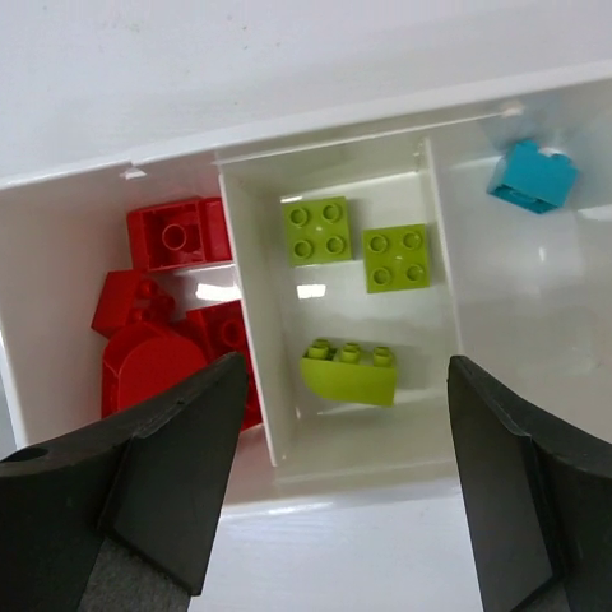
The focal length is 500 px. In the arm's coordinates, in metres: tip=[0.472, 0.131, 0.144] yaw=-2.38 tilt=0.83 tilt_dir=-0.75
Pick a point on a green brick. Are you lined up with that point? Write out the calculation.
Green brick: pixel (397, 264)
Spot straight below the gripper: (369, 328)
Offset right in the image ~ 0.015 m
Offset up in the image ~ 0.033 m
Image right, in the arm's axes = (cos(yaw), sin(yaw)) = (cos(-2.38), sin(-2.38)) = (-0.724, -0.690)
Image up, in the arm's axes = (-sin(yaw), cos(yaw)) = (0.690, -0.724)
Move = offset right * image right + offset up * image up = 0.015 * (-0.724, -0.690) + 0.033 * (0.690, -0.724) = (0.012, -0.034) m
New position = tip + move = (0.472, 0.131) + (0.012, -0.034) = (0.484, 0.097) m
Length of the move = sqrt(0.012**2 + (-0.034)**2) = 0.036 m
Lined up (within 0.02 m)? 0.036 >= 0.02, so no
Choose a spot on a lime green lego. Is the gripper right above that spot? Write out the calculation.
Lime green lego: pixel (351, 375)
Spot straight below the gripper: (369, 328)
Offset right in the image ~ -0.007 m
Offset up in the image ~ -0.020 m
Image right, in the arm's axes = (cos(yaw), sin(yaw)) = (cos(-2.38), sin(-2.38)) = (-0.724, -0.690)
Image up, in the arm's axes = (-sin(yaw), cos(yaw)) = (0.690, -0.724)
Move = offset right * image right + offset up * image up = -0.007 * (-0.724, -0.690) + (-0.020) * (0.690, -0.724) = (-0.009, 0.019) m
New position = tip + move = (0.472, 0.131) + (-0.009, 0.019) = (0.463, 0.150) m
Length of the move = sqrt((-0.009)**2 + 0.019**2) = 0.021 m
Lined up (within 0.02 m)? 0.021 >= 0.02, so no
